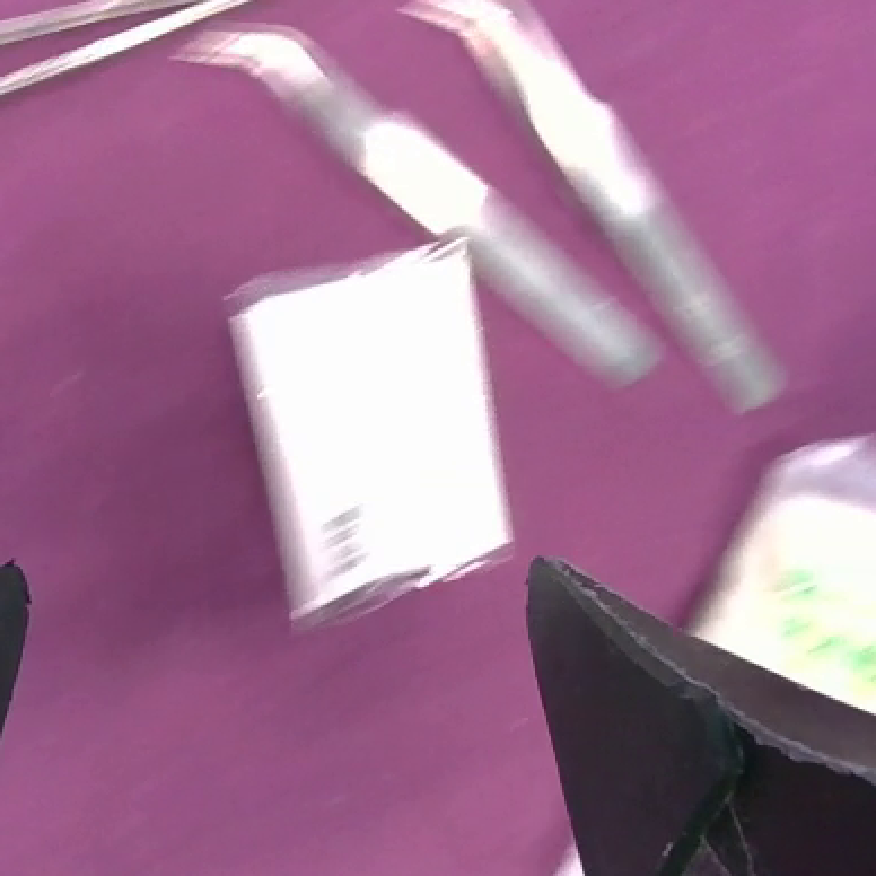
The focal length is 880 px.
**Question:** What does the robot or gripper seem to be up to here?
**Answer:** Reaching for a small white packet

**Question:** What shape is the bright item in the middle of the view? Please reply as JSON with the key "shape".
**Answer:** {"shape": "rectangular"}

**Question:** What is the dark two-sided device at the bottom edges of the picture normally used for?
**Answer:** Gripping and picking up objects

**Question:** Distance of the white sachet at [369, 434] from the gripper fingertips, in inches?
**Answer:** 2.0

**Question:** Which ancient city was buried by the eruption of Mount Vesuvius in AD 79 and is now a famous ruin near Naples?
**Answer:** The city was Pompeii.

